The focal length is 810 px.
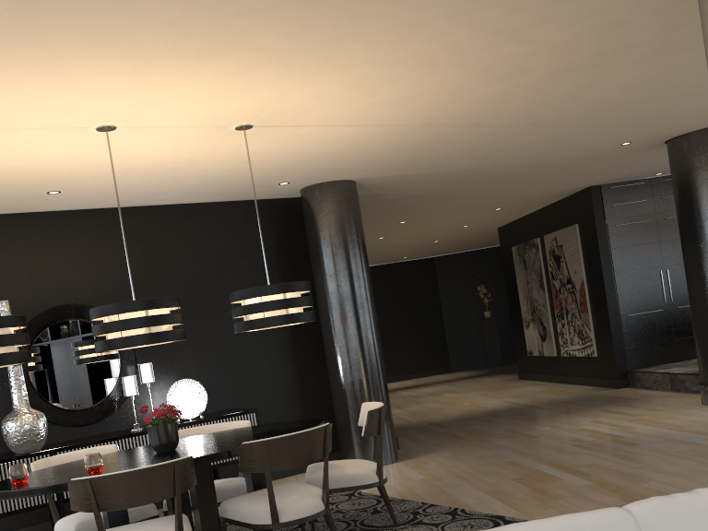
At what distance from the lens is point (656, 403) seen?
8996mm

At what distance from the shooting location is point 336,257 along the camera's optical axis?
7.71 m

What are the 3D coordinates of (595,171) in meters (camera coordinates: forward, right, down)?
(9.89, 2.86, -1.09)

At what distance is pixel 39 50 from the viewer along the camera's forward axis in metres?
3.66

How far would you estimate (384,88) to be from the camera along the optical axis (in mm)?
5081

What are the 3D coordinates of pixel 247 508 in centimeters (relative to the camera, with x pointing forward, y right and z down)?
(449, -60, 138)

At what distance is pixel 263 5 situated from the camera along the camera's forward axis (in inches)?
142

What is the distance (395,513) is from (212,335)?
287cm

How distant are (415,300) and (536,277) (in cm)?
603

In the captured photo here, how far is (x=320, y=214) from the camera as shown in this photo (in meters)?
7.76

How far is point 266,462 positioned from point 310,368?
374 cm

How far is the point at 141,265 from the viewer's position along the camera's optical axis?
7.39 meters

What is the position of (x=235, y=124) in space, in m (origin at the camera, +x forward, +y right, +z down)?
(5.35, -0.76, -0.89)

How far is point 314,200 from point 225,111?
2.83 m

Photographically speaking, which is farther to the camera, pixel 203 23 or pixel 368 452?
pixel 368 452

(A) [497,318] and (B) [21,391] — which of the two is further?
(A) [497,318]

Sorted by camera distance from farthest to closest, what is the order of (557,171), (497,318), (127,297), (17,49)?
(497,318), (557,171), (127,297), (17,49)

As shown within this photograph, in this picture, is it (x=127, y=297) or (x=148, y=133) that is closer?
(x=148, y=133)

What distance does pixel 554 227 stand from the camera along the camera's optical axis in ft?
40.4

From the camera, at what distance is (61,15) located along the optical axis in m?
3.36

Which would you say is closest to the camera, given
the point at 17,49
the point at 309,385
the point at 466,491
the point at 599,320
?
the point at 17,49

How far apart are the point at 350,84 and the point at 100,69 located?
58.7 inches

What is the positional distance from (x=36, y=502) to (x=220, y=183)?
9.87ft
